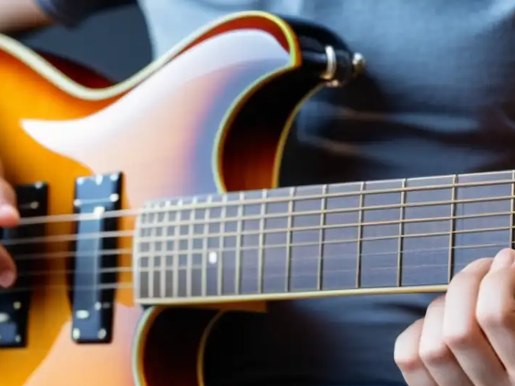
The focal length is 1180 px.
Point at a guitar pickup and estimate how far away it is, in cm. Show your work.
Position in the image: (94, 256)
Edges: (90, 341), (99, 175)
Size in the image = √((99 - 90)² + (341 - 175)²) = 166 px
True size ≈ 9.3 cm
Depth = focal length × true size / size in the image = 1180 × 9.3 / 166 = 66.1 cm
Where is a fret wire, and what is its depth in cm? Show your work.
Position in the image: (400, 232)
Edges: (397, 287), (403, 179)
Size in the image = √((403 - 397)² + (287 - 179)²) = 108 px
True size ≈ 5.0 cm
Depth = focal length × true size / size in the image = 1180 × 5.0 / 108 = 54.6 cm
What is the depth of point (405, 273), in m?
0.544
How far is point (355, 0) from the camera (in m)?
0.692
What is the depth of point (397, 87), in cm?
68.2
